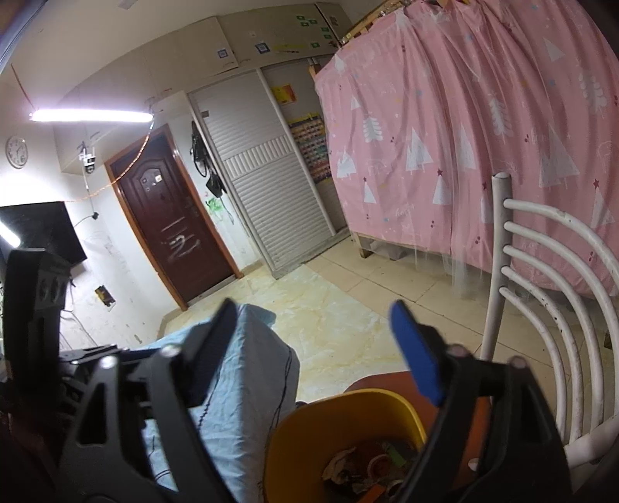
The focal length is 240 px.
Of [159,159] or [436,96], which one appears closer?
[436,96]

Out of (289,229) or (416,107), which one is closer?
(416,107)

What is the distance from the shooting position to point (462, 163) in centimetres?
86.1

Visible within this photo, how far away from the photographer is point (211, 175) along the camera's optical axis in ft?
6.354

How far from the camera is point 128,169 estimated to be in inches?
80.79

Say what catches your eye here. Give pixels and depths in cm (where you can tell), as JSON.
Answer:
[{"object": "trash", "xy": [360, 468]}, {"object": "dark door", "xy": [174, 224], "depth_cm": 242.0}, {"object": "bin", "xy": [302, 437], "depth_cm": 29.2}]

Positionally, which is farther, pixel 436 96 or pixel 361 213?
pixel 361 213

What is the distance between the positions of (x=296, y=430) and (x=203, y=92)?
2417mm

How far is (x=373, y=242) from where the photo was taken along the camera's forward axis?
1.867 m

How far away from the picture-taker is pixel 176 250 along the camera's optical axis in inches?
96.75

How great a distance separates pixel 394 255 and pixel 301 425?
5.070 feet

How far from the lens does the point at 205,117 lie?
176.5cm

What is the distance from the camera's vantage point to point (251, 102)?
190.3 centimetres

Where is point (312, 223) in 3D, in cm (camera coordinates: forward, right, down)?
(236.0, -0.9, -20.3)

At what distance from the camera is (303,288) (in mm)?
1936

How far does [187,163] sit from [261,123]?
984 mm

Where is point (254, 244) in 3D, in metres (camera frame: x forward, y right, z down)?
(2.179, -0.549, 0.003)

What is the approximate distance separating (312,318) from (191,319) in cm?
148.9
